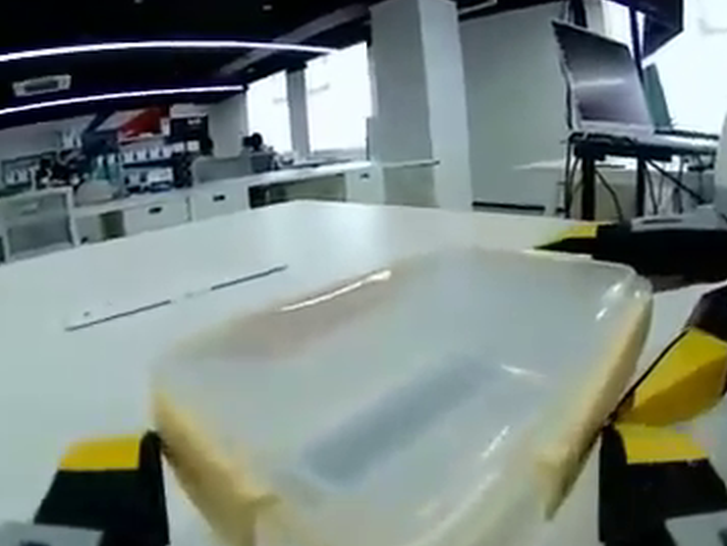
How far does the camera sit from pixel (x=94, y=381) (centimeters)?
I'd estimate 28.3 centimeters.
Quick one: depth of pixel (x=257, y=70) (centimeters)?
I'd say 550.9 centimeters.
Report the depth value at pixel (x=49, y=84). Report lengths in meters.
Close to 4.362 meters.
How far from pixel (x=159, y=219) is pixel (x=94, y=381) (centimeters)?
I get 216.2 centimeters.
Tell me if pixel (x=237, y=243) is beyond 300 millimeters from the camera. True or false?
True
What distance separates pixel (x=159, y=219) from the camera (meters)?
2.200 meters, roughly.
